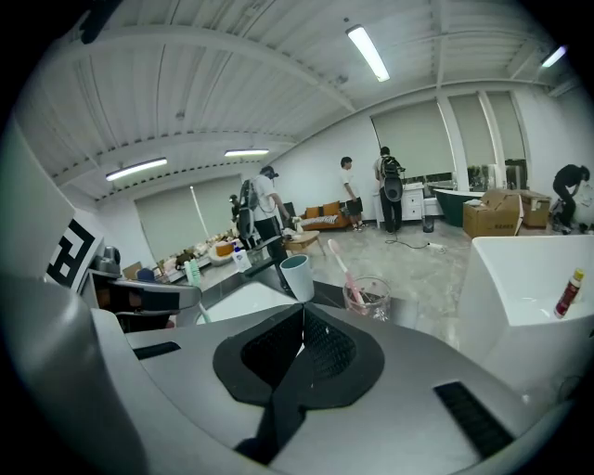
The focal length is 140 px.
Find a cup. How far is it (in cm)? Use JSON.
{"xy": [300, 288], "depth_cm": 36.3}
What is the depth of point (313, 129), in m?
3.20
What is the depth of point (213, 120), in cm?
178.0
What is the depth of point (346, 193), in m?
3.54
